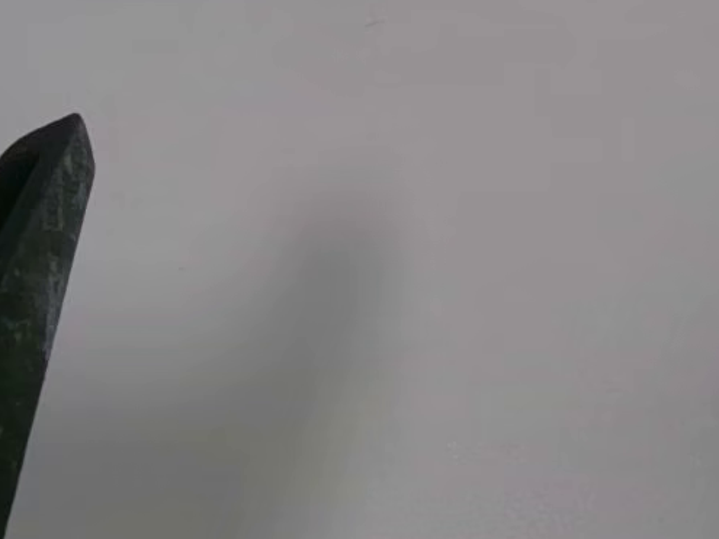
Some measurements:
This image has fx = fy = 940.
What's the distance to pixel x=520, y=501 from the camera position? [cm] 22 cm
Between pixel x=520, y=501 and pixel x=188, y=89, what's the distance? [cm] 13 cm
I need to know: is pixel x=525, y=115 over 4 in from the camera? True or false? true
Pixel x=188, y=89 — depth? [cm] 25 cm
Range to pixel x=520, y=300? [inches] 9 in
